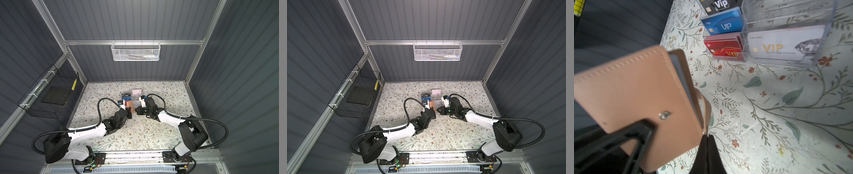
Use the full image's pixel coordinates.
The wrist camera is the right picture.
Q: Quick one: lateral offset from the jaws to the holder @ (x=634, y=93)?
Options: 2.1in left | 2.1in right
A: 2.1in left
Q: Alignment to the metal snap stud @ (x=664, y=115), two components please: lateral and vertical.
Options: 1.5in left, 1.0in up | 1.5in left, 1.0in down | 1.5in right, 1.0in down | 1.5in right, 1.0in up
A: 1.5in left, 1.0in up
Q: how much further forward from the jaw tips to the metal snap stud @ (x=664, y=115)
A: 0.2in
